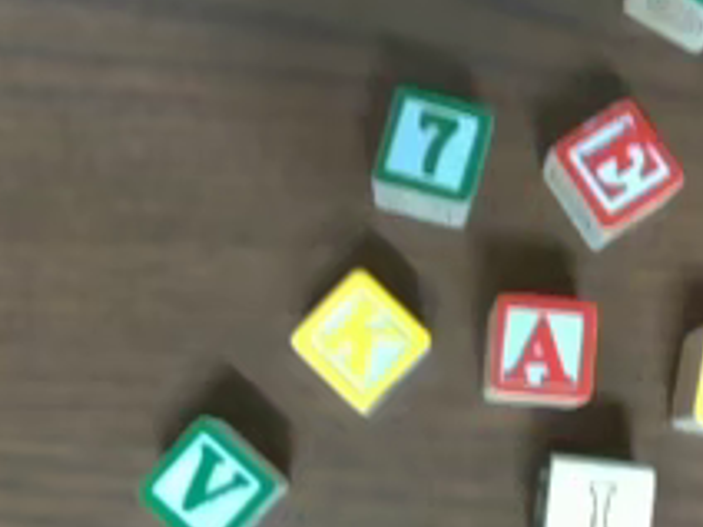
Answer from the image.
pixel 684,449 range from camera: 33.1cm
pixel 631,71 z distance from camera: 35.5cm
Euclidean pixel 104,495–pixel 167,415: 3.2cm
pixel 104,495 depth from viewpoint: 33.7cm
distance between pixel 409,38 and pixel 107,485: 17.3cm
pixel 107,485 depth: 33.8cm
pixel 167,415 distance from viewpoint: 34.1cm
